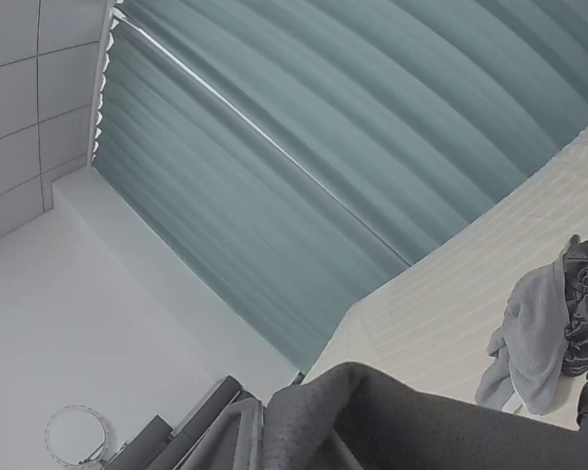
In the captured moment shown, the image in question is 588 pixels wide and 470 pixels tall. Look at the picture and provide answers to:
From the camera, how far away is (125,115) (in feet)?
8.368

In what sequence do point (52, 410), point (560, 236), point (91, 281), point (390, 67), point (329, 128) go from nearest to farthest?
point (560, 236)
point (390, 67)
point (329, 128)
point (52, 410)
point (91, 281)

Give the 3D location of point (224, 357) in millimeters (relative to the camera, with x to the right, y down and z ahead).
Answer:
(-575, 1044, 2897)

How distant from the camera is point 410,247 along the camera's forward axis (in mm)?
1920

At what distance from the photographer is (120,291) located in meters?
3.013

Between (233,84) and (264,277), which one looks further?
(264,277)

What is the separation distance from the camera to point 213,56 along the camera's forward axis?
6.190 feet

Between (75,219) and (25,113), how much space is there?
3.764 feet

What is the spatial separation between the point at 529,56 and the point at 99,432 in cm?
356.2

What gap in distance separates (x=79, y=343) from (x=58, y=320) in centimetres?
27.7

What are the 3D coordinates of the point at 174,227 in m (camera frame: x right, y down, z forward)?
(-1.033, -0.064, 2.968)

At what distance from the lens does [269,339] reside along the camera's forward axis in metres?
3.127

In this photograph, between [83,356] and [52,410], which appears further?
[83,356]

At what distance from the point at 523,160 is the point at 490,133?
18.7 cm

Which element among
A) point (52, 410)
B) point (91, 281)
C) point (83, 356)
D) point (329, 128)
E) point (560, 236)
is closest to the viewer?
point (560, 236)

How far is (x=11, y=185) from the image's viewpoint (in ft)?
7.930

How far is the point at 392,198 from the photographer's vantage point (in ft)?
6.000

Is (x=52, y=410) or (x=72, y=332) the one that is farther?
(x=72, y=332)

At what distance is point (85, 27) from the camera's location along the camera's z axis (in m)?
1.980

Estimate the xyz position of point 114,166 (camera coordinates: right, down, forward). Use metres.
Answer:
(-1.655, -0.627, 2.999)

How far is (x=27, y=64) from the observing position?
5.884 feet

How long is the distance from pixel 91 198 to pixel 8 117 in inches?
46.08

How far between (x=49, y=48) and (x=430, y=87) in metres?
2.337
